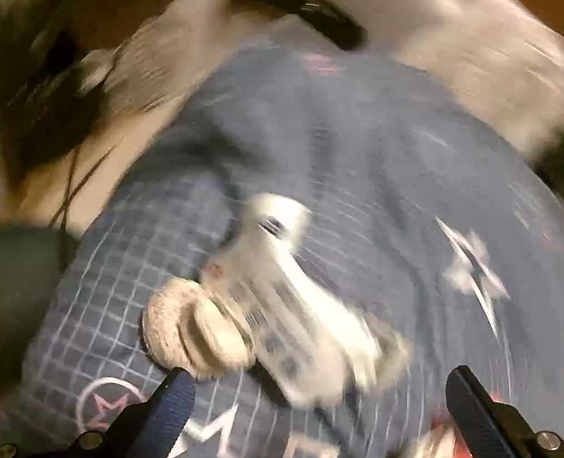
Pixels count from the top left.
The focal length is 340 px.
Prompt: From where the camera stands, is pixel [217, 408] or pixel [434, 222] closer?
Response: That would be pixel [217, 408].

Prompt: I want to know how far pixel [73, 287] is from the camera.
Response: 0.186 m.

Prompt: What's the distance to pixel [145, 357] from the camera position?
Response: It's 0.178 m away.

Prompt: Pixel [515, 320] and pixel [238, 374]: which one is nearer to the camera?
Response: Pixel [238, 374] is closer.

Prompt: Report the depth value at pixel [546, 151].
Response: Looks like 1.159 m.

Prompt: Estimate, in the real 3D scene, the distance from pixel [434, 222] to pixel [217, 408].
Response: About 0.326 m, straight-line.

